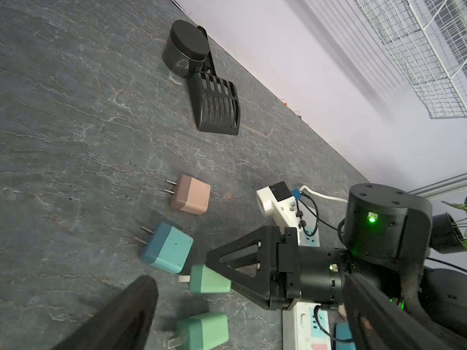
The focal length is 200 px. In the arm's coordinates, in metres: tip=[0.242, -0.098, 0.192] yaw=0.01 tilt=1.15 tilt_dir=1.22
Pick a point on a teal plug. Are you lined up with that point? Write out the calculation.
Teal plug: at (168, 251)
Going straight down, the gripper lands at: (144, 296)
Gap right in the image ≈ 0.008 m
Gap up in the image ≈ 0.041 m
Image right, in the arm's axes = (cos(yaw), sin(yaw)) = (cos(0.01), sin(0.01)) = (1.000, 0.010)
Image up, in the arm's axes = (-sin(yaw), cos(yaw)) = (-0.010, 1.000)
Move = gap right * image right + gap up * image up = 0.008 * (1.000, 0.010) + 0.041 * (-0.010, 1.000) = (0.008, 0.041) m
Target = tip + move = (0.242, -0.098) + (0.008, 0.041) = (0.250, -0.057) m
Length of the move = sqrt(0.008^2 + 0.041^2) = 0.042 m
Lined up (within 0.02 m)? 0.042 >= 0.02, so no
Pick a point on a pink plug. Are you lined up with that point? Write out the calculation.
Pink plug: at (190, 196)
Going straight down, the gripper lands at: (144, 296)
Gap right in the image ≈ 0.024 m
Gap up in the image ≈ 0.107 m
Image right, in the arm's axes = (cos(yaw), sin(yaw)) = (cos(0.01), sin(0.01)) = (1.000, 0.010)
Image up, in the arm's axes = (-sin(yaw), cos(yaw)) = (-0.010, 1.000)
Move = gap right * image right + gap up * image up = 0.024 * (1.000, 0.010) + 0.107 * (-0.010, 1.000) = (0.023, 0.107) m
Target = tip + move = (0.242, -0.098) + (0.023, 0.107) = (0.265, 0.009) m
Length of the move = sqrt(0.023^2 + 0.107^2) = 0.109 m
Lined up (within 0.02 m)? 0.109 >= 0.02, so no
